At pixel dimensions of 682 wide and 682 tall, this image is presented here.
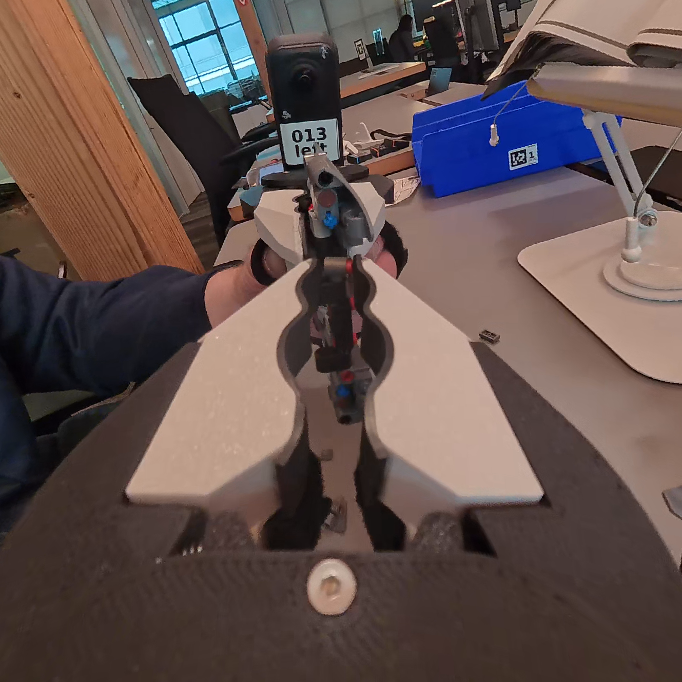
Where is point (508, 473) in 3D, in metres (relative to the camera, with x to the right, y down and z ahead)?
(0.027, 0.021, 0.069)

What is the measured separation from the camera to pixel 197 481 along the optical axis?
0.07m

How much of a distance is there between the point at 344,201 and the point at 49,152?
2.564 ft

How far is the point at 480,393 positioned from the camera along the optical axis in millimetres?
83

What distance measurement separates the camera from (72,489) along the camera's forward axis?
6.6 cm

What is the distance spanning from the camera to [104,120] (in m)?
0.71

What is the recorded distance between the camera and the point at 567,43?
0.878 feet

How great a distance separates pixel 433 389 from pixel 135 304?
0.39 metres

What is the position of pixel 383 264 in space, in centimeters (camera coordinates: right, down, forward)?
(2.5, -4.7, 23.9)

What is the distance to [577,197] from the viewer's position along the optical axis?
51.6 centimetres

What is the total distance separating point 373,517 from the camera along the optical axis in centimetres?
26.4

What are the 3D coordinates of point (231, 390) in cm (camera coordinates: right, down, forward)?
(-2.2, 0.9, 8.3)

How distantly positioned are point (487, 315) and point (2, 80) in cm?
80.7

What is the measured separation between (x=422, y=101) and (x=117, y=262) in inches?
43.07

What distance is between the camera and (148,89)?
4.339ft

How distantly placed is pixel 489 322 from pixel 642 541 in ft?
1.09

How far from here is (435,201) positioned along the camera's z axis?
64.0cm
